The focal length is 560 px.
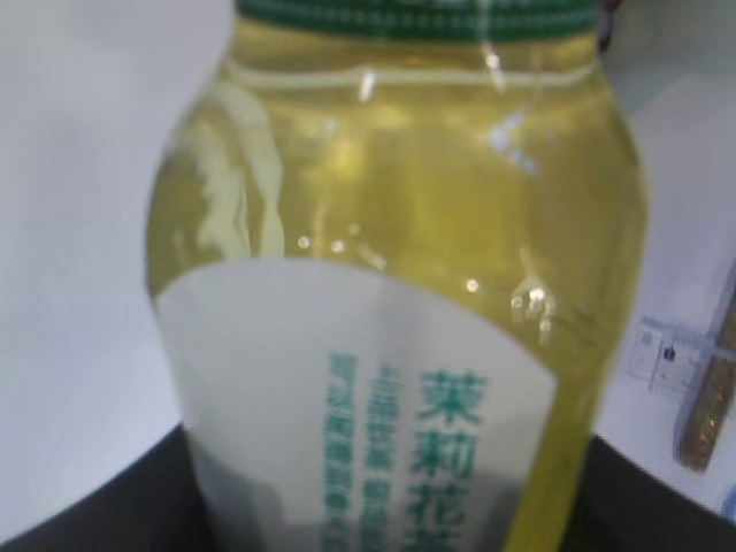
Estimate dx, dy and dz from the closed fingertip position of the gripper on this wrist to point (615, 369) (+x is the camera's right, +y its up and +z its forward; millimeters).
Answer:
(124, -26, 171)

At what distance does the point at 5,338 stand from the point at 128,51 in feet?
0.561

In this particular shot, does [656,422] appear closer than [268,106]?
Yes

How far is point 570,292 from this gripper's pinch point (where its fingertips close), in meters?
0.204

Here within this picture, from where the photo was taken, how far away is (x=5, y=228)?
0.313 m

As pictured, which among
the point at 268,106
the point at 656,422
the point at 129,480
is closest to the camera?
the point at 129,480

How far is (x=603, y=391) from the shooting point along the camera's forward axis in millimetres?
290

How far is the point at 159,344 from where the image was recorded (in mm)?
302

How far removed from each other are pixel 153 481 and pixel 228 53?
29.0 cm

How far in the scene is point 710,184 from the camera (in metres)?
0.300

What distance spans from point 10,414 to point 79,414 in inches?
1.47

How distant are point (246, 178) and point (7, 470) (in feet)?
0.650

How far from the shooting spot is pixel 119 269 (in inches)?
12.13

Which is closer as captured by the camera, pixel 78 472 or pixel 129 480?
pixel 129 480

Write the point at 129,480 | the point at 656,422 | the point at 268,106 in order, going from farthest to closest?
the point at 268,106 > the point at 656,422 > the point at 129,480

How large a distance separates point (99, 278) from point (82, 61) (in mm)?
124

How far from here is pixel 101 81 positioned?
0.320 meters

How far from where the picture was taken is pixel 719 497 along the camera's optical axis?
282 mm

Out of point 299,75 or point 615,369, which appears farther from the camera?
point 299,75

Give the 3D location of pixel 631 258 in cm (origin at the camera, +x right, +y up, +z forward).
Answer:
(13.7, 0.0, 29.8)

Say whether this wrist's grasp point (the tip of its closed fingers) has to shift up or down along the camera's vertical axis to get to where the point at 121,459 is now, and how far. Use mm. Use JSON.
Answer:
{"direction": "down", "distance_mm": 73}

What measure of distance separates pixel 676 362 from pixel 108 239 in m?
0.305

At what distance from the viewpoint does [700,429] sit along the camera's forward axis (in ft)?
0.915

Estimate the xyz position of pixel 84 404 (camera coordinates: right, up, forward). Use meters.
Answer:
(-0.150, -0.078, 0.301)

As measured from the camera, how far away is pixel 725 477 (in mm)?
283

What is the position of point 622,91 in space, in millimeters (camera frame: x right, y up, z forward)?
(137, 89, 307)

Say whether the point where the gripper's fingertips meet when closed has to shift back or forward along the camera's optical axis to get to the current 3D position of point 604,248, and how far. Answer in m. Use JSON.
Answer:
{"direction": "forward", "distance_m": 0.179}
